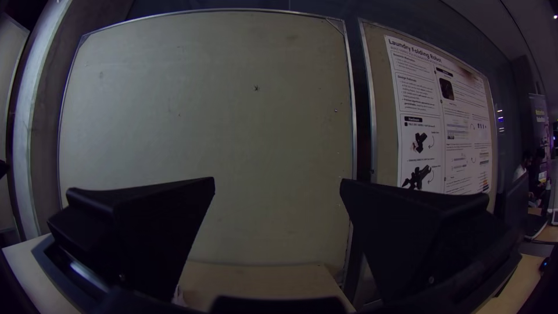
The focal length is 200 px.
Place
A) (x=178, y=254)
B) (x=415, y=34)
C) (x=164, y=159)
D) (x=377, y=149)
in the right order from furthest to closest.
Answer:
(x=415, y=34) > (x=377, y=149) > (x=164, y=159) > (x=178, y=254)

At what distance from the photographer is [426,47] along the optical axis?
819 mm

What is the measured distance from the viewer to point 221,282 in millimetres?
483

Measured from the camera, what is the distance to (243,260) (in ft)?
2.048

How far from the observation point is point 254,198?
2.182ft

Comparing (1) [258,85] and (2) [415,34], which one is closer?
(1) [258,85]

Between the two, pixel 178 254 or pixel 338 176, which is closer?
pixel 178 254

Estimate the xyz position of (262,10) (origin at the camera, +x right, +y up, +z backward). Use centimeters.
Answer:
(-7.0, 54.6, -77.3)

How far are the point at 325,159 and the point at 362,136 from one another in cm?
17.2

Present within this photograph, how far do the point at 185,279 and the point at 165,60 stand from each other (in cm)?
82.5

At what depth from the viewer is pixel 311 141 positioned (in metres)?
0.711

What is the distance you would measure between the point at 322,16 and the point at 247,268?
1090 millimetres

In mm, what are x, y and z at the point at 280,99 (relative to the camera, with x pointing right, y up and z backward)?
(9, 122, -722)

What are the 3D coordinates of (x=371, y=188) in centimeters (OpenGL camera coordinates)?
(4.0, -2.4, -7.8)

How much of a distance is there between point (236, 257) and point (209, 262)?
111mm

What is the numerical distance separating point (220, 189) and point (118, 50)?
0.839 meters

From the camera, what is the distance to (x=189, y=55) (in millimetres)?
713

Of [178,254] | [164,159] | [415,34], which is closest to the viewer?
[178,254]

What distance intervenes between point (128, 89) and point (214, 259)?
78.0cm

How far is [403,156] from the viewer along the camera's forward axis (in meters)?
0.713

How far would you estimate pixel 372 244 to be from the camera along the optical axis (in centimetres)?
7.1

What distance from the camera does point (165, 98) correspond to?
0.681m

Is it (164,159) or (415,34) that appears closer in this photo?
(164,159)
